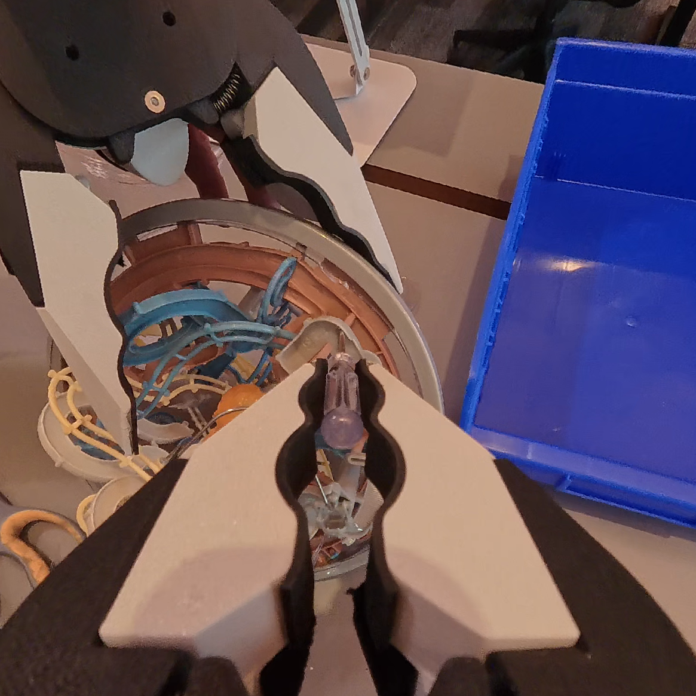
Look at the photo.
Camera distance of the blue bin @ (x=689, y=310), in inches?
14.3in
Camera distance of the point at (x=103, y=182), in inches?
19.0in
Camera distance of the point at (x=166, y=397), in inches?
8.6in
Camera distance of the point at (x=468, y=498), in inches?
3.2in
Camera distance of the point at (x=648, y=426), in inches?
12.6in
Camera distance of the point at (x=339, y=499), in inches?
8.4in
